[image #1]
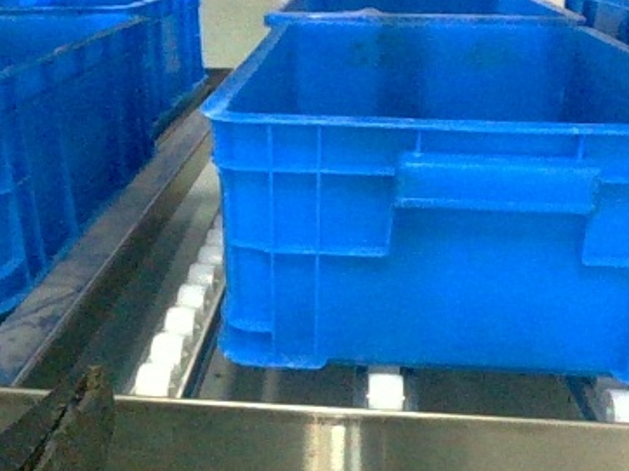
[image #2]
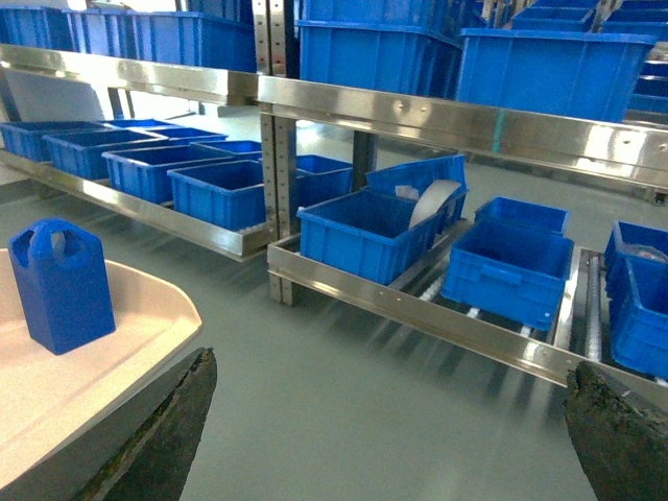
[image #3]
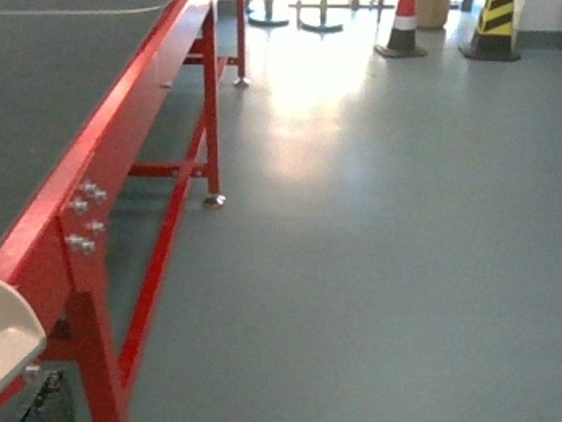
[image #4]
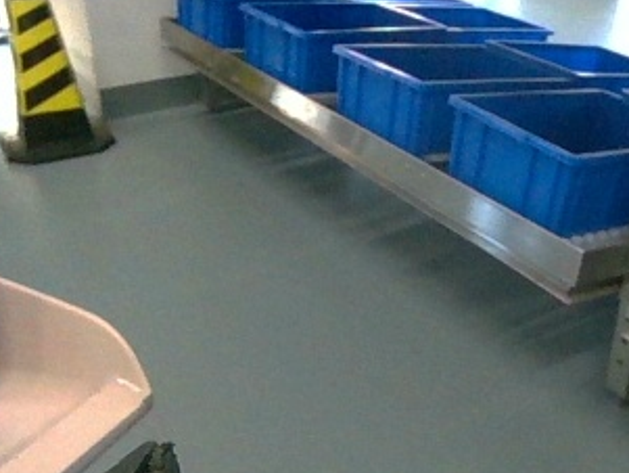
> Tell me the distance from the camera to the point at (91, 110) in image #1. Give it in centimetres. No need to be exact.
Close to 64 cm.
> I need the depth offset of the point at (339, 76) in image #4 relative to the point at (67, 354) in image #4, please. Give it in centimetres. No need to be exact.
170 cm.
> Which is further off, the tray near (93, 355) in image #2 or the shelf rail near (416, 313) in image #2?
The shelf rail.
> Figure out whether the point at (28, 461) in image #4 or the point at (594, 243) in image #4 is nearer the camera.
The point at (28, 461) in image #4 is nearer.
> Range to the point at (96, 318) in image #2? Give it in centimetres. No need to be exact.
The point at (96, 318) in image #2 sits about 31 cm away.
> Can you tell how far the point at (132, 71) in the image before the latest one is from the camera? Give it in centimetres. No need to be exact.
Looks like 102 cm.
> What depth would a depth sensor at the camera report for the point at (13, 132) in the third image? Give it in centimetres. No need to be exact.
Somewhere near 82 cm.
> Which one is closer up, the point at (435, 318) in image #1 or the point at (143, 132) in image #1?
The nearer one is the point at (435, 318) in image #1.
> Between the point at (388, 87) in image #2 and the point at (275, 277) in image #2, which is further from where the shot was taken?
The point at (275, 277) in image #2 is further.
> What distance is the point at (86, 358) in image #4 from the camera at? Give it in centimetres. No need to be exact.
Roughly 35 cm from the viewpoint.
